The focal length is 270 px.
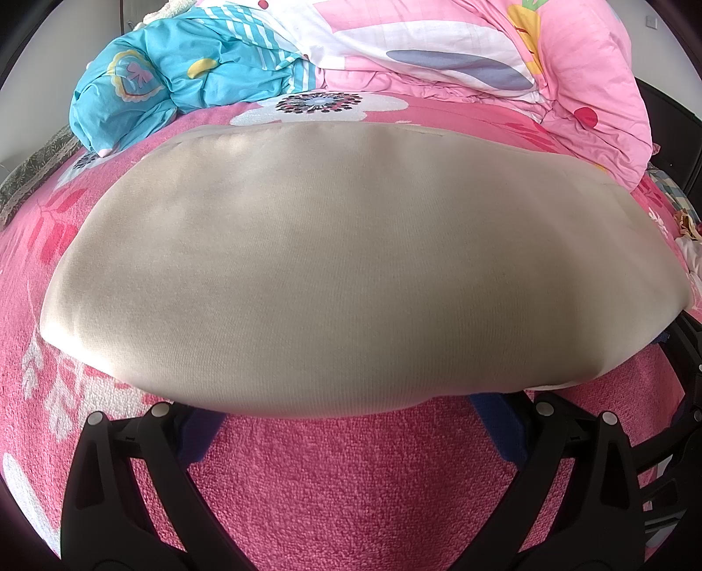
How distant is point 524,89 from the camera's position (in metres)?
0.348

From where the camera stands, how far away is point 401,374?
6.5cm

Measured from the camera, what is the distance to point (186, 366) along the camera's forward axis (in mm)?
64

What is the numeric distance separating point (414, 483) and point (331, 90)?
56.4cm

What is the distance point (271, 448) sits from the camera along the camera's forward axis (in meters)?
0.106

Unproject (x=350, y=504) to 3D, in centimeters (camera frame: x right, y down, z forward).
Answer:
(-0.1, 9.4, 9.2)

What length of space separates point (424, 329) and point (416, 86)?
0.558 metres

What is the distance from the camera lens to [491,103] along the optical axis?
0.423 m

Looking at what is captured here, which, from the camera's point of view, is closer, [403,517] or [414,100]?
[403,517]

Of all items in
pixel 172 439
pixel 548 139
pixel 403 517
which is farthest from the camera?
pixel 548 139

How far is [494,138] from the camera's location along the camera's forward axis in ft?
0.989

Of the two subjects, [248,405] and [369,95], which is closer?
[248,405]

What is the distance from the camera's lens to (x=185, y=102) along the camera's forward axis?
0.342 meters

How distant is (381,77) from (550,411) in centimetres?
57.2

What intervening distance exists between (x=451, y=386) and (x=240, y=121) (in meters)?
0.422

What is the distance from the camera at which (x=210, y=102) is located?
1.193ft

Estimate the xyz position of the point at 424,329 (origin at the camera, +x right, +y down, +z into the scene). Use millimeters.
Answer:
(19, 10, 69)

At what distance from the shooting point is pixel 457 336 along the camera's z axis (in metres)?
0.068

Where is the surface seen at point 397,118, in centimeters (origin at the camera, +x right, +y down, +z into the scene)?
(5.9, -22.8, 30.3)

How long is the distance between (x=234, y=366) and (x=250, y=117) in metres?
0.399

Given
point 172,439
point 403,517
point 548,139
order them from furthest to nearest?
point 548,139
point 403,517
point 172,439
